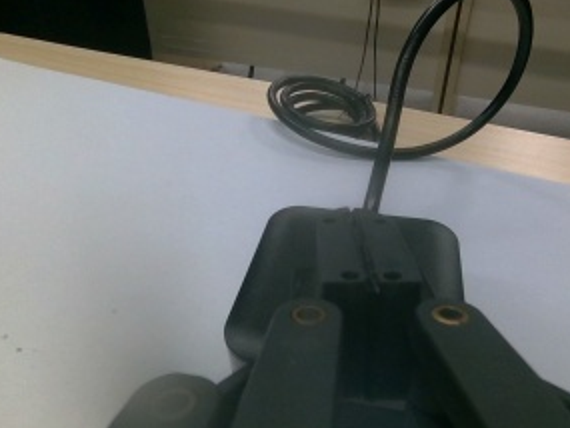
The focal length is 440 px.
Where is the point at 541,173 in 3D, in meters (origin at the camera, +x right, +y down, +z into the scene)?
(0.173, -0.028, 0.282)

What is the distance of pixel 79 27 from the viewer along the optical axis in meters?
1.096

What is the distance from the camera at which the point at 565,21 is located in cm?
108.4

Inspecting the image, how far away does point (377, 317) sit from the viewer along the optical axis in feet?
0.264

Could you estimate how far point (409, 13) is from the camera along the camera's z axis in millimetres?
1239

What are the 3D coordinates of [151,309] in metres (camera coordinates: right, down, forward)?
(-0.056, 0.040, 0.186)

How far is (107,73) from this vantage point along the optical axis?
1.466 feet

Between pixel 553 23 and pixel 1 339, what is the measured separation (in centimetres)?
135.1

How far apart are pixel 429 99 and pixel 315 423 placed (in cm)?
142.2

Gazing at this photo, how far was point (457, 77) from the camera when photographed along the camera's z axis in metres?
1.277

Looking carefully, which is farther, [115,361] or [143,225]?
[143,225]

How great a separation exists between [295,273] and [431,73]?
4.459 feet

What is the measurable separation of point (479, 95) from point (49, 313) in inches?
53.19

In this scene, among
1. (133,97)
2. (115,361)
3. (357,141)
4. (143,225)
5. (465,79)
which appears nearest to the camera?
(115,361)

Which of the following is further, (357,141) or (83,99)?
(83,99)

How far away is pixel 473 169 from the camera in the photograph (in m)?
0.257

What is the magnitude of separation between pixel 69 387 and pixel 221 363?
5.5 cm

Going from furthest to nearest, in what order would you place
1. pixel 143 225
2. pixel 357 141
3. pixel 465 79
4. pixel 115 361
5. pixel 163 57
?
pixel 163 57 → pixel 465 79 → pixel 357 141 → pixel 143 225 → pixel 115 361

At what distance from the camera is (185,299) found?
18.9cm

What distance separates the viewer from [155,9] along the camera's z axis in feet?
5.234

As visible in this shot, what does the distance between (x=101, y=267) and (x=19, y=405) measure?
67mm

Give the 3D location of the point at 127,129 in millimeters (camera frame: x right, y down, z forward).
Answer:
(-110, -60, 313)

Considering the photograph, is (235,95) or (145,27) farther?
(145,27)
